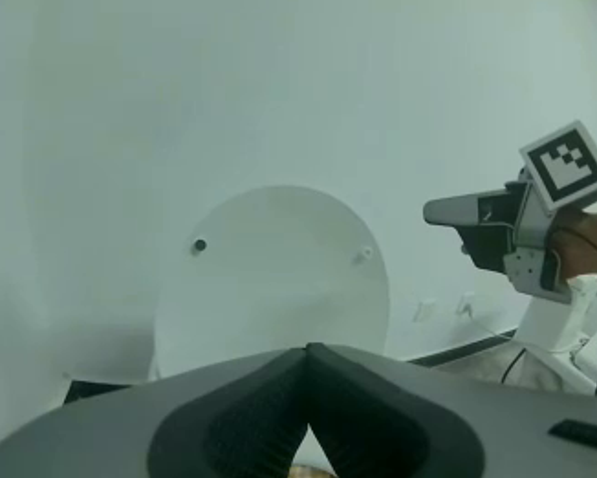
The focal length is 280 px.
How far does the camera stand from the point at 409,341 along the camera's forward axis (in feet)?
3.270

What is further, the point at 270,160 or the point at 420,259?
the point at 420,259

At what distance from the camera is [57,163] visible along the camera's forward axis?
0.477m

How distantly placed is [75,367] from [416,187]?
1.156m

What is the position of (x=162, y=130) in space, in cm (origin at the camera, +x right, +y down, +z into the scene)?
(-29.5, -22.9, 53.1)

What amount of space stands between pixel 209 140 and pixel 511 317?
154.1 centimetres

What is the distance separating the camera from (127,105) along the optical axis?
48.9 cm

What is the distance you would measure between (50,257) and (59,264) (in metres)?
0.029

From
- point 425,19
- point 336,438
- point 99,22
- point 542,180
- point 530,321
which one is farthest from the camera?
point 530,321

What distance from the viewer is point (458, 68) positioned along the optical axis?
64.9 centimetres

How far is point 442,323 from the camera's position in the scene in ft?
3.321

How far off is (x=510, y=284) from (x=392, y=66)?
1062mm

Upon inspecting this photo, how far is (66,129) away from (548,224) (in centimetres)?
79.5

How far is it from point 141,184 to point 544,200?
2.228ft

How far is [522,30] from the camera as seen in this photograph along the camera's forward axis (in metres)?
0.648

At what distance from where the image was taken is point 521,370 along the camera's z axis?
886 mm

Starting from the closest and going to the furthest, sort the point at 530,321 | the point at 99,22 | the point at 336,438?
the point at 336,438 → the point at 99,22 → the point at 530,321

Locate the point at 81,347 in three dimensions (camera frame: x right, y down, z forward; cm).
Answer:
(-62.2, 32.4, 65.9)

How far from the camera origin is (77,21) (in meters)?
0.380

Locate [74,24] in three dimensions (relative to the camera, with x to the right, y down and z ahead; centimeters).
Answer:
(-47.3, -43.7, 38.0)

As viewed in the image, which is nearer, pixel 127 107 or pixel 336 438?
pixel 336 438

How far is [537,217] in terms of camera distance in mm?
201

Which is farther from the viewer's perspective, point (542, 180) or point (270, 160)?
point (270, 160)
